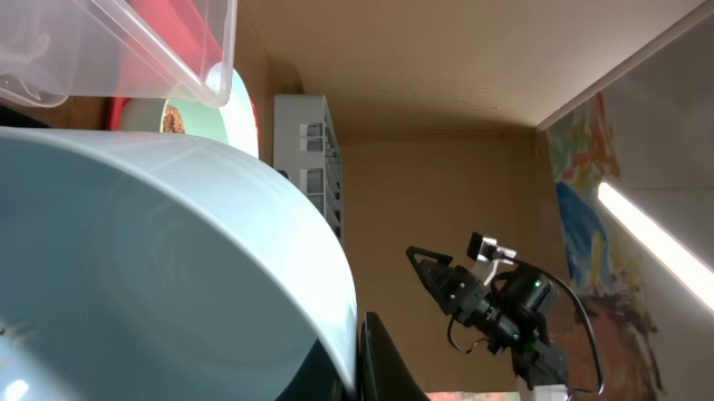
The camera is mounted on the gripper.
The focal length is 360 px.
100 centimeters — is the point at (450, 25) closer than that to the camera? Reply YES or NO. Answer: YES
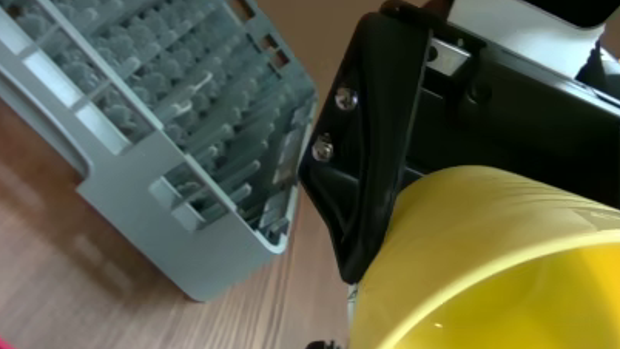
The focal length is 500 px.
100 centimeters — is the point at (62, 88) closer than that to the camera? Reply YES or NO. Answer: YES
